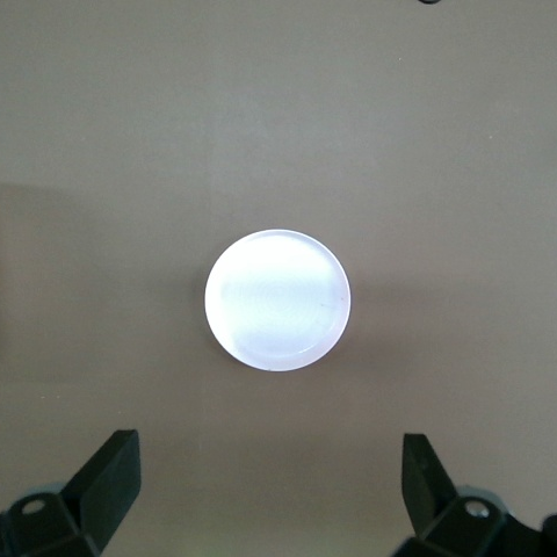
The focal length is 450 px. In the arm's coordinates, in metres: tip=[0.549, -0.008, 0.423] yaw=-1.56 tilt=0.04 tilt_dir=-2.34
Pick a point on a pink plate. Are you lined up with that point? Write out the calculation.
Pink plate: at (277, 297)
Spot straight below the gripper: (284, 279)
Offset right in the image ≈ -0.009 m
Offset up in the image ≈ -0.024 m
Image right, in the arm's axes = (cos(yaw), sin(yaw)) = (cos(-1.56), sin(-1.56)) = (0.011, -1.000)
Image up, in the arm's axes = (-sin(yaw), cos(yaw)) = (1.000, 0.011)
Move = offset right · image right + offset up · image up = -0.009 · (0.011, -1.000) + (-0.024) · (1.000, 0.011) = (-0.024, 0.009) m
Target = tip + move = (0.549, -0.008) + (-0.024, 0.009) = (0.525, 0.001) m
Distance to move = √((-0.024)² + 0.009²) = 0.026 m
Lined up (within 0.02 m)? 0.026 ≥ 0.02, so no
